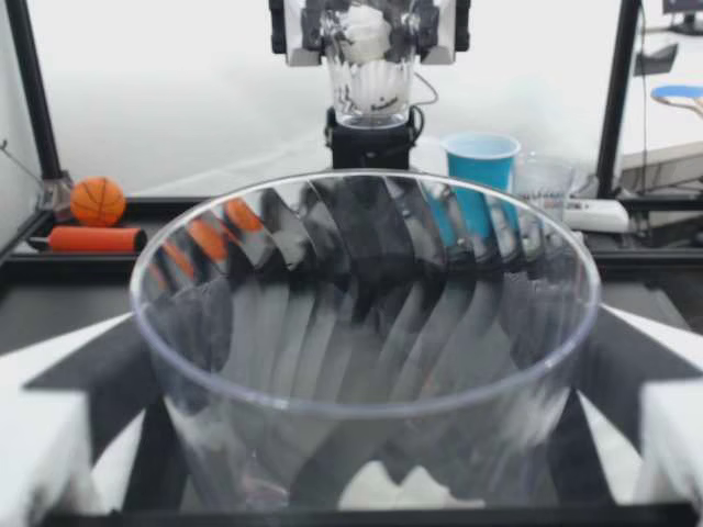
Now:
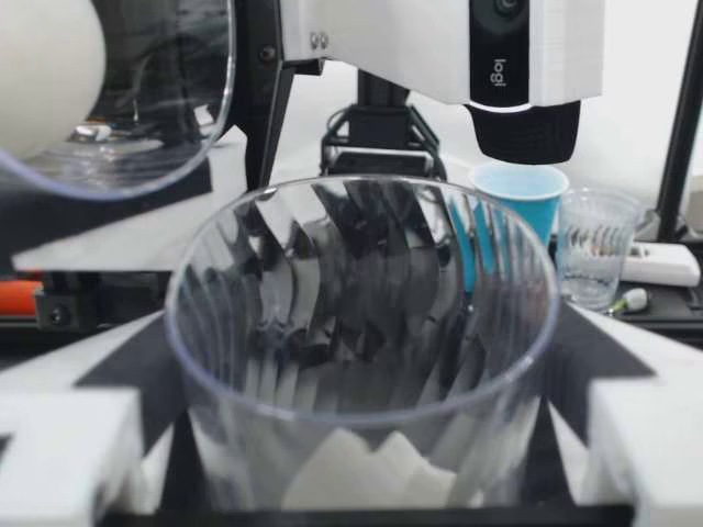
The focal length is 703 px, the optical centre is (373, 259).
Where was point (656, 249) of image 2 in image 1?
[594, 204]
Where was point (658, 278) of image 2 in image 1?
[595, 226]
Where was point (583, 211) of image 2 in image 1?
[531, 171]
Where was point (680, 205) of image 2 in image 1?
[614, 170]
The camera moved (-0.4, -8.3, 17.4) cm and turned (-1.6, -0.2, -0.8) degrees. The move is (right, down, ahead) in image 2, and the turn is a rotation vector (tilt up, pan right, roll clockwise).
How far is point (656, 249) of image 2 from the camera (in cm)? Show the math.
Match in image 1: (594, 204)
Lens distortion: small
Corrected for the turn = (594, 204) rotated by (1.6, 0.2, 0.8) degrees = (598, 187)
Shift in y = 187 - 249 = -62 px
Pixels from centre = 187 - 259 = -72 px
Depth = (focal length * move down - pixels from centre * move ahead) / shift = (703 * (-8.3) - (-72) * 17.4) / (-62) = (-5834.9 - (-1252.8)) / (-62) = -4582.1 / (-62) = 73.9 cm
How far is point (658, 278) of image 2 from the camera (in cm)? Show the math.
Match in image 1: (595, 226)
Lens distortion: small
Corrected for the turn = (595, 226) rotated by (1.6, 0.2, 0.8) degrees = (599, 209)
Shift in y = 209 - 278 = -69 px
Pixels from centre = 209 - 259 = -50 px
Depth = (focal length * move down - pixels from centre * move ahead) / shift = (703 * (-8.3) - (-50) * 17.4) / (-69) = (-5834.9 - (-870)) / (-69) = -4964.9 / (-69) = 72.0 cm
